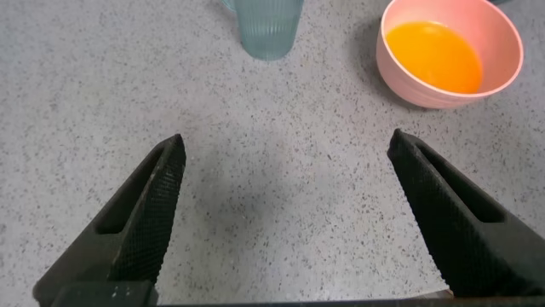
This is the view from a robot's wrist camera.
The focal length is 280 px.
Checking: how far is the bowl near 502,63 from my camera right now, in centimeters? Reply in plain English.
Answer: The bowl near 502,63 sits 29.3 centimeters from the camera.
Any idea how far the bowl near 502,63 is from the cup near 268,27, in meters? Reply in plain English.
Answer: The segment joining the bowl near 502,63 and the cup near 268,27 has a length of 0.255 meters.
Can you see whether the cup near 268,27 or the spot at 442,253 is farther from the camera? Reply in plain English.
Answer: Seen from the camera, of the cup near 268,27 and the spot at 442,253 the further one is the cup near 268,27.
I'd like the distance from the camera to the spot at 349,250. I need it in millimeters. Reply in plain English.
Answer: The depth of the spot at 349,250 is 280 millimeters.
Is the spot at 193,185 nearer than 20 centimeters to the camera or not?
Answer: Nope.
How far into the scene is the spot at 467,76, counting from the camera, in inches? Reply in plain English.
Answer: From the viewpoint of this photo, the spot at 467,76 is 12.7 inches away.
